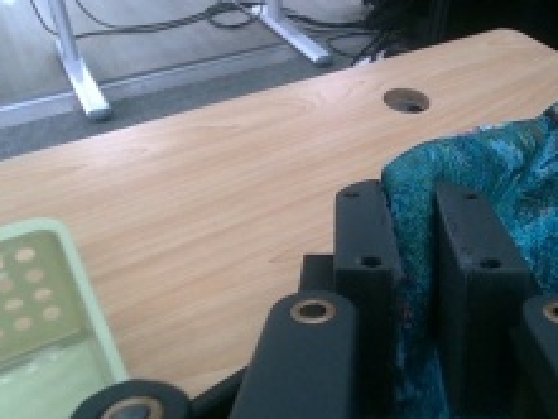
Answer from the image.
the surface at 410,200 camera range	0.110 m
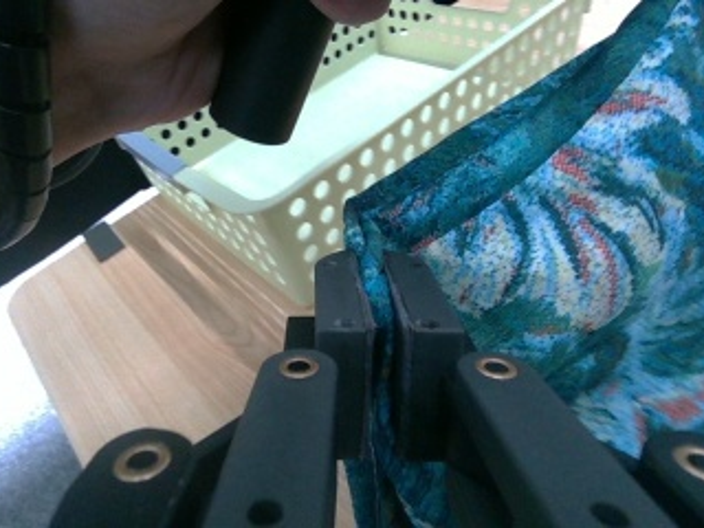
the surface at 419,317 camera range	0.078 m
